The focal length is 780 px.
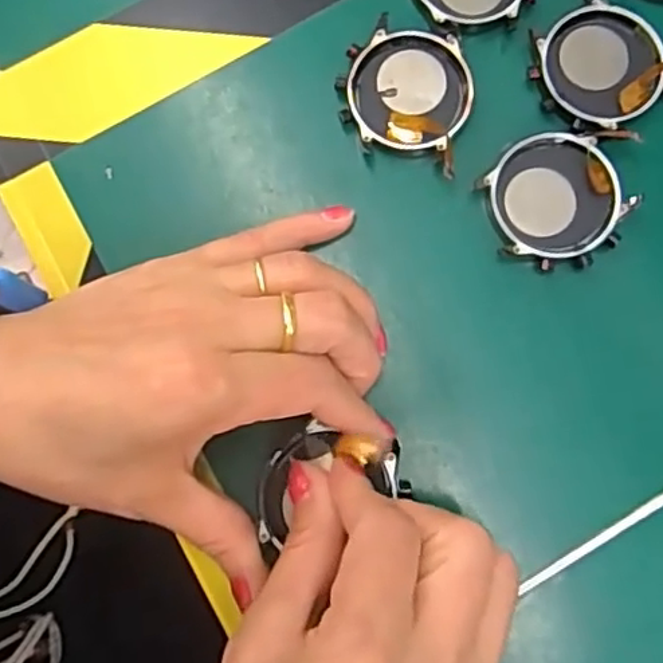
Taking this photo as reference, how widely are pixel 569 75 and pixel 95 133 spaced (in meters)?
0.173

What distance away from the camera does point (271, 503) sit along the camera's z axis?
25.9cm

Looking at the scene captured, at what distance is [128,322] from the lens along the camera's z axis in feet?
0.757

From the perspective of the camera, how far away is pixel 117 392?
0.219 metres

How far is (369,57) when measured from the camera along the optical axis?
10.77 inches

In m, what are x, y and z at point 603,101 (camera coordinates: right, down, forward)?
(0.097, -0.083, 0.269)

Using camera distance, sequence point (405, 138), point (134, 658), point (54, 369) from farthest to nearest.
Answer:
1. point (134, 658)
2. point (405, 138)
3. point (54, 369)

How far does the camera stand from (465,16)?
27.6 centimetres

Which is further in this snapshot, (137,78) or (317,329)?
(137,78)

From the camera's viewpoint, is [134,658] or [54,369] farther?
[134,658]

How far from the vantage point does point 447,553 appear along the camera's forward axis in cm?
21.6

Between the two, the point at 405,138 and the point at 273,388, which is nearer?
the point at 273,388

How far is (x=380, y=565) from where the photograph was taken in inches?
8.21

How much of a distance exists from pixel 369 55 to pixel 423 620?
7.36 inches

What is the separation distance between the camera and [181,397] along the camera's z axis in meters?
0.217

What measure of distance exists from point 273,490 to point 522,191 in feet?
0.436

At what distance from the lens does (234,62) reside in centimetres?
28.1

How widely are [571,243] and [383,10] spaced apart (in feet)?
0.355

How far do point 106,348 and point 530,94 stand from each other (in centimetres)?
17.0

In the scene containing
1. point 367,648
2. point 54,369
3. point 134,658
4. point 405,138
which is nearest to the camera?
point 367,648

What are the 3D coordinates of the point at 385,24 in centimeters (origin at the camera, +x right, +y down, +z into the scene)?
(2.0, -11.1, 27.3)

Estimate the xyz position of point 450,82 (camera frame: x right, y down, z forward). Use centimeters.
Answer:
(4.3, -9.0, 27.3)
